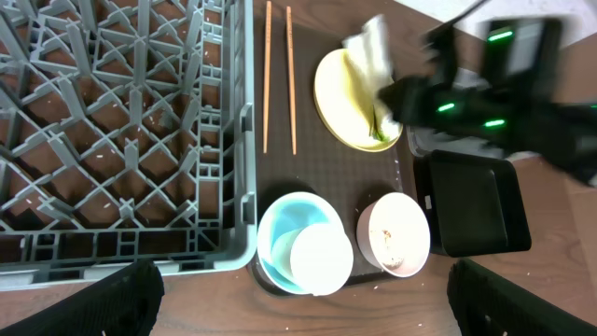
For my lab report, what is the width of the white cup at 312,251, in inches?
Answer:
3.4
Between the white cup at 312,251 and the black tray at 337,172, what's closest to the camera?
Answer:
white cup
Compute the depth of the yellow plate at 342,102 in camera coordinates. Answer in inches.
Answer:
19.9
